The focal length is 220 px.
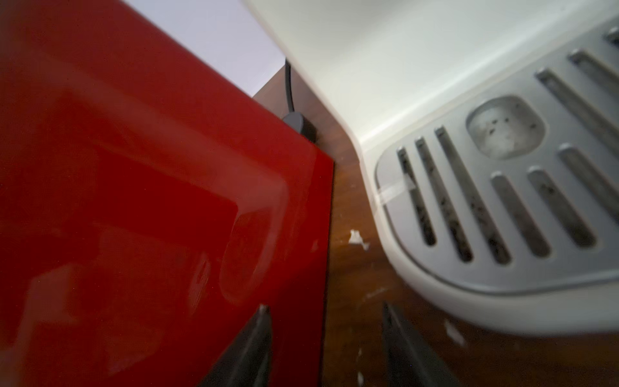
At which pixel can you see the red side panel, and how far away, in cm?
(134, 201), 7.5 cm

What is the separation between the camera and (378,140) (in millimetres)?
129

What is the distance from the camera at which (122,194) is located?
0.073 meters

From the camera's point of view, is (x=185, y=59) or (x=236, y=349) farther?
(x=185, y=59)

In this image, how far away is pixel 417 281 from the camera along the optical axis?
3.67 inches

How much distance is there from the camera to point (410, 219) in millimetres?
100

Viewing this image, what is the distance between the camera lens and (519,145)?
0.283 feet

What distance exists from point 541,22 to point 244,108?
0.440 ft

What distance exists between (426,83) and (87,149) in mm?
139

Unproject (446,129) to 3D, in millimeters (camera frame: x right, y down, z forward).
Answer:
(62, -29, 103)

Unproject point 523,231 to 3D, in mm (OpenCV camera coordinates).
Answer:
(74, 12, 77)

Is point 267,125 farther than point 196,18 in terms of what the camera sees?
No

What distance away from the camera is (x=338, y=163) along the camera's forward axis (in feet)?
0.545

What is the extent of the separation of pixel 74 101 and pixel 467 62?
15.2cm

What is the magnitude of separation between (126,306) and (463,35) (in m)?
0.156

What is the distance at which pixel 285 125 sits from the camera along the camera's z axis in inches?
5.51

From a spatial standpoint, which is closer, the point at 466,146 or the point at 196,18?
the point at 466,146

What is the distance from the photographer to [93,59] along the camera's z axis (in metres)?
0.075
